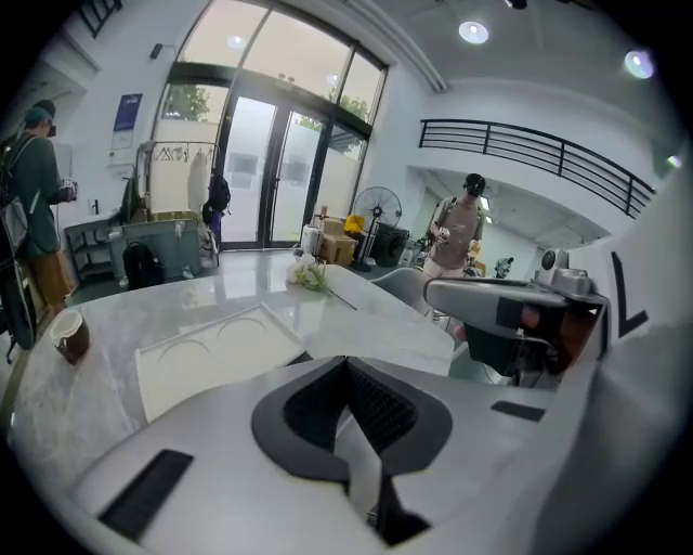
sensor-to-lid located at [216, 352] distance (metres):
0.20
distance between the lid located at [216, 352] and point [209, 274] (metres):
2.04
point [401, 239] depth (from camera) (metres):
3.38
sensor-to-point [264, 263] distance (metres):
2.25
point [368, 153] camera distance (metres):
2.84
